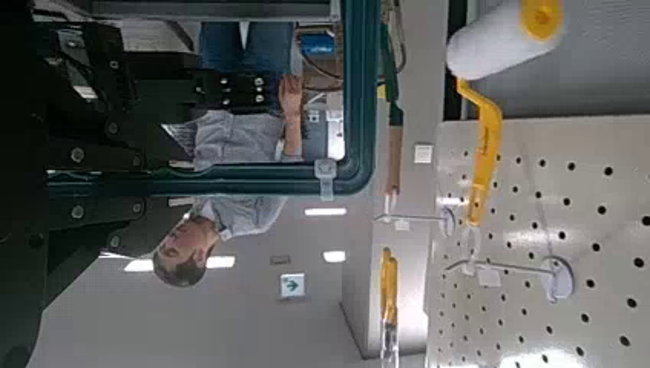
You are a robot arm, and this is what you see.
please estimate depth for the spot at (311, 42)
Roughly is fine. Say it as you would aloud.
seven feet
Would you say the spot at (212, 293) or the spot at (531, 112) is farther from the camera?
the spot at (212, 293)
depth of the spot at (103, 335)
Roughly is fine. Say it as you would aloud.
nine feet
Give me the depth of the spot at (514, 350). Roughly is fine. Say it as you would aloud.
one foot
